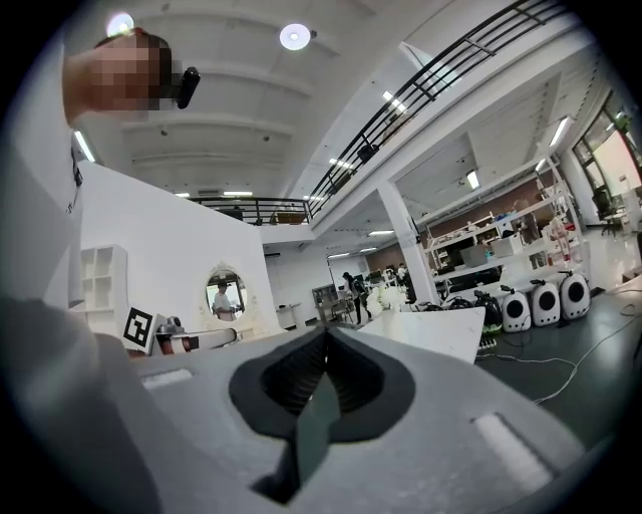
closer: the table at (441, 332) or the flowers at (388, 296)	The flowers.
